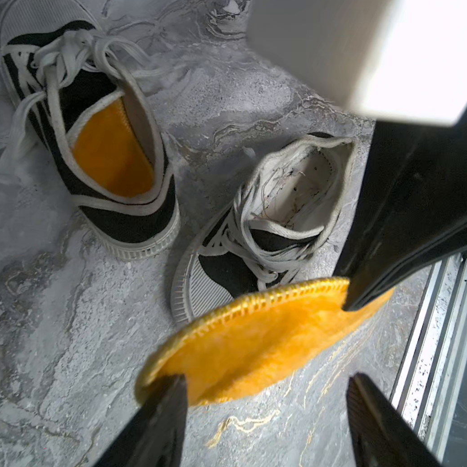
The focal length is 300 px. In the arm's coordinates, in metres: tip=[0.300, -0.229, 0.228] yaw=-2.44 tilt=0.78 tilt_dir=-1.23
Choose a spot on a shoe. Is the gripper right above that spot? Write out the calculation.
Shoe: pixel (251, 249)
Going straight down, the gripper lands at: (249, 374)
Offset right in the image ≈ 0.030 m
Offset up in the image ≈ 0.065 m
Image right, in the arm's axes = (cos(yaw), sin(yaw)) = (cos(-2.44), sin(-2.44)) = (-0.764, -0.645)
Image up, in the arm's axes = (-sin(yaw), cos(yaw)) = (0.645, -0.764)
Move = offset right · image right + offset up · image up = 0.030 · (-0.764, -0.645) + 0.065 · (0.645, -0.764) = (0.019, -0.069) m
Goal = tip + move = (0.300, -0.229) + (0.019, -0.069) = (0.319, -0.298) m
Distance to move = √(0.019² + (-0.069)²) = 0.072 m
Lined up (within 0.02 m)? 0.072 ≥ 0.02, so no
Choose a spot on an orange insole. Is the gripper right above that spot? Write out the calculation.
Orange insole: pixel (110, 157)
Going straight down, the gripper lands at: (249, 374)
Offset right in the image ≈ -0.086 m
Offset up in the image ≈ 0.140 m
Image right, in the arm's axes = (cos(yaw), sin(yaw)) = (cos(-2.44), sin(-2.44)) = (-0.764, -0.645)
Image up, in the arm's axes = (-sin(yaw), cos(yaw)) = (0.645, -0.764)
Move = offset right · image right + offset up · image up = -0.086 · (-0.764, -0.645) + 0.140 · (0.645, -0.764) = (0.156, -0.051) m
Goal = tip + move = (0.300, -0.229) + (0.156, -0.051) = (0.456, -0.280) m
Distance to move = √(0.156² + (-0.051)²) = 0.164 m
Lined up (within 0.02 m)? 0.164 ≥ 0.02, so no
